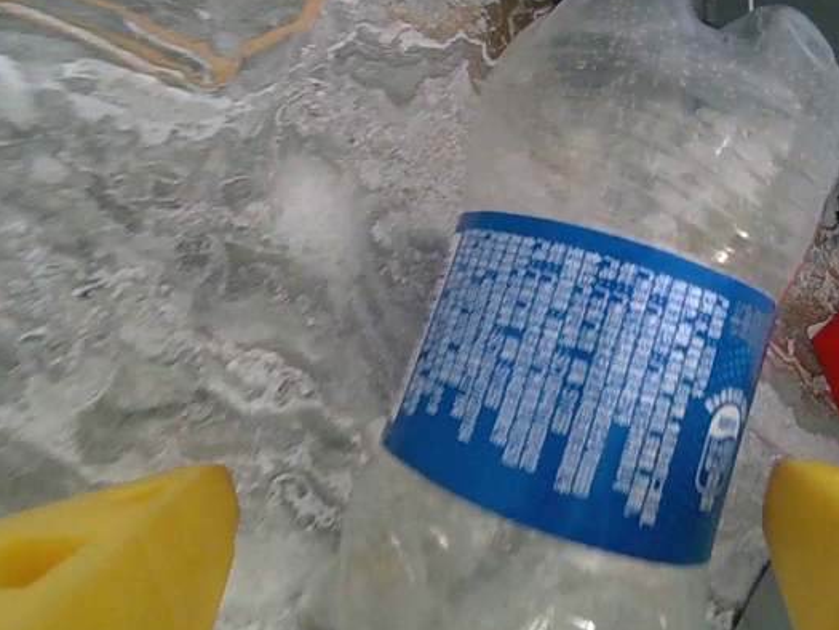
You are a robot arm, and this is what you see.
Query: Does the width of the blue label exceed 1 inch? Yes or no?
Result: Yes
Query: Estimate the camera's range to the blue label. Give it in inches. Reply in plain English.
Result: Depth: 3.4 inches.
